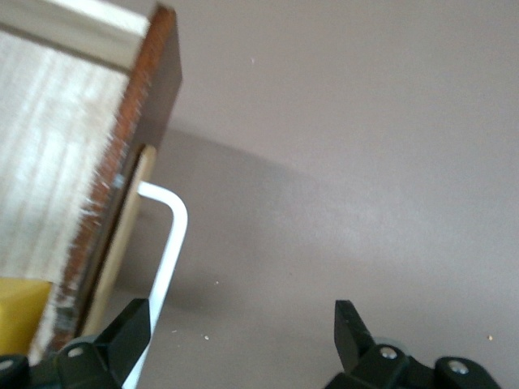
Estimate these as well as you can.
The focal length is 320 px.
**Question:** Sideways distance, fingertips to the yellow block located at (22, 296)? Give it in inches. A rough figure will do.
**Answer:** 5 in to the left, approximately.

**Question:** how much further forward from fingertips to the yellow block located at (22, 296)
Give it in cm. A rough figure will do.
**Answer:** 1 cm from the fingertips.

